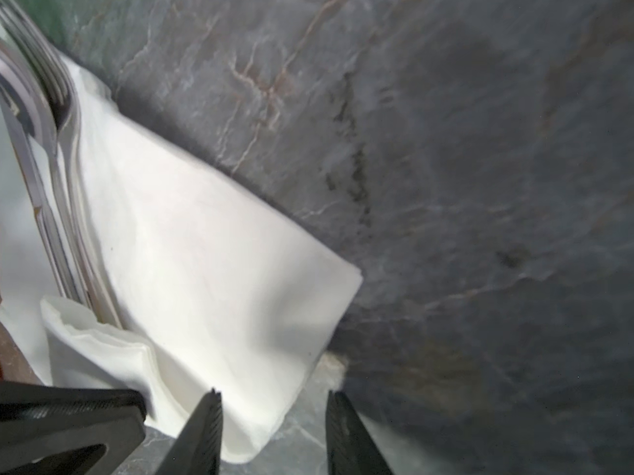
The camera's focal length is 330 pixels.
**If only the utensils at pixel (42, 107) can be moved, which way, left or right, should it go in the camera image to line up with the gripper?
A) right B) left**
A

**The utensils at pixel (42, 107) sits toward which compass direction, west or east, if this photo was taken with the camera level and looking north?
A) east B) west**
B

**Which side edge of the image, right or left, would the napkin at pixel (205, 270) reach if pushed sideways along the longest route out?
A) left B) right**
B

